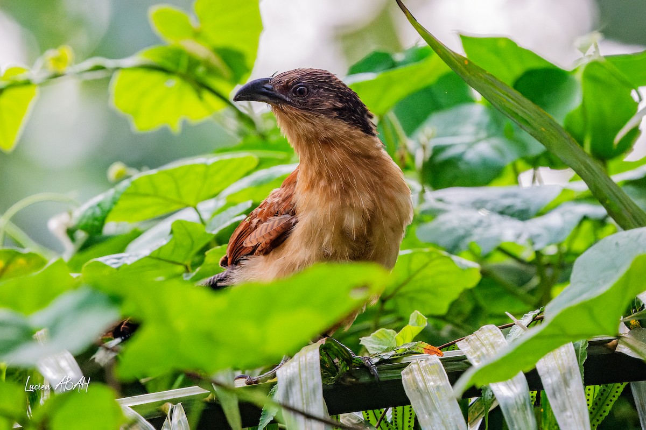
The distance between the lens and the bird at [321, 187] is 0.48 meters.
